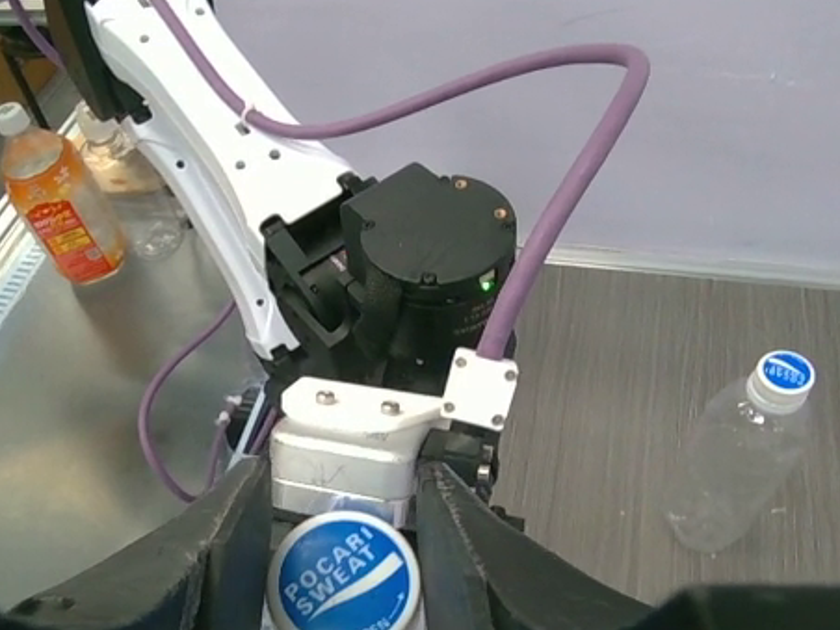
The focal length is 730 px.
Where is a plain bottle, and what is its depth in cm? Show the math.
Pixel: (748, 443)
Endpoints: (699, 419), (785, 481)
Size in the image = √((785 - 699)² + (481 - 419)²) = 106 px
Actual size ≈ 6.5 cm
Depth = focal length · actual size / size in the image = 730 · 6.5 / 106 = 44.8 cm
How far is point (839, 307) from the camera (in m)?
0.670
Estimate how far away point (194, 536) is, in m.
0.098
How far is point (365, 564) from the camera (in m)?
0.137
